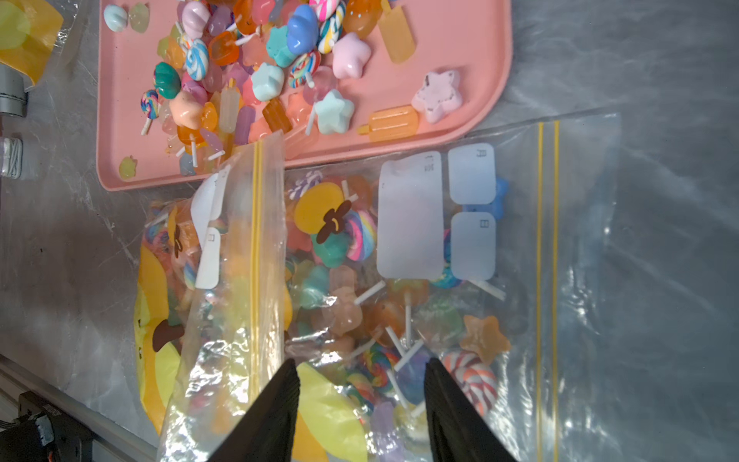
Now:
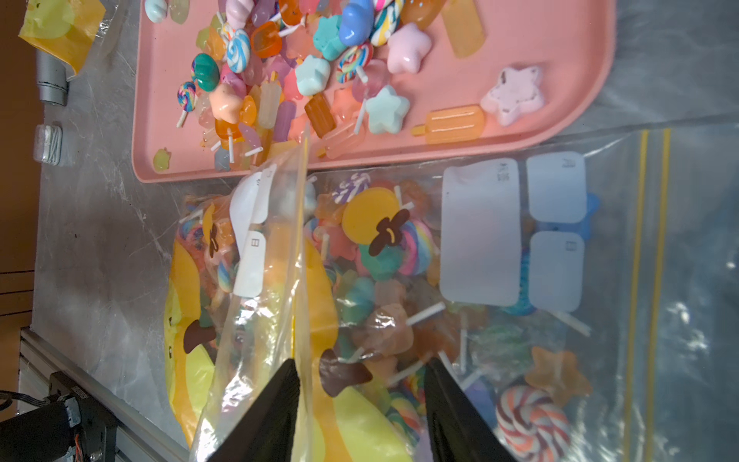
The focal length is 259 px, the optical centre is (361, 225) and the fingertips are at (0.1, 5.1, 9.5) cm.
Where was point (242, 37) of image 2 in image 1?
[199, 47]
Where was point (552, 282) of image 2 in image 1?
[471, 256]
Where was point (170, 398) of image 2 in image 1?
[141, 397]
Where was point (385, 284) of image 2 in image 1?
[337, 270]
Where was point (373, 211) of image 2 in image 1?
[321, 203]
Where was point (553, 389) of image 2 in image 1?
[479, 349]
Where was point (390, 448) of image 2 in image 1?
[341, 415]
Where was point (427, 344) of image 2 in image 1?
[376, 322]
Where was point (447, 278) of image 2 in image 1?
[383, 258]
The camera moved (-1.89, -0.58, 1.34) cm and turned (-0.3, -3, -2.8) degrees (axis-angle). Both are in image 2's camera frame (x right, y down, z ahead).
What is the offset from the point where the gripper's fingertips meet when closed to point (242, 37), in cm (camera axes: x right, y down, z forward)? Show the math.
Same point in image 1: (199, 47)
Lens distortion: small
Without the rotation = (199, 47) rotated by (0.3, 3, 2.8) degrees = (225, 43)
Parallax in x = 225 - 242 = -17 px
Pixels from centre = 225 - 361 = -136 px
Depth = (focal length * move right - pixels from centre * move ahead) / parallax = (259 * (-1.89) - (-136) * 1.34) / (-17) = (-489.51 - (-182.24)) / (-17) = -307.27 / (-17) = 18.1 cm
Right of the camera ≈ -8.3 cm
Down from the camera ≈ -12.2 cm
Offset = (right, down, depth) - fingertips = (-8.3, -12.2, 18.1) - (0.1, 5.1, 9.5) = (-8.4, -17.3, 8.6) cm
Between the fingers? no
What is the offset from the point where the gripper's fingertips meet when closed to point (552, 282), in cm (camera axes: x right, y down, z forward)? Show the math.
Same point in image 1: (471, 256)
Lens distortion: small
Without the rotation = (471, 256) rotated by (0.3, 3, 2.8) degrees = (486, 261)
Parallax in x = 486 - 552 = -66 px
Pixels from centre = 486 - 361 = 125 px
Depth = (focal length * move right - pixels from centre * move ahead) / parallax = (259 * (-1.89) - 125 * 1.34) / (-66) = (-489.51 - 167.5) / (-66) = -657.01 / (-66) = 10.0 cm
Right of the camera ≈ 7.4 cm
Down from the camera ≈ 2.0 cm
Offset = (right, down, depth) - fingertips = (7.4, 2.0, 10.0) - (0.1, 5.1, 9.5) = (7.3, -3.1, 0.5) cm
Between the fingers? no
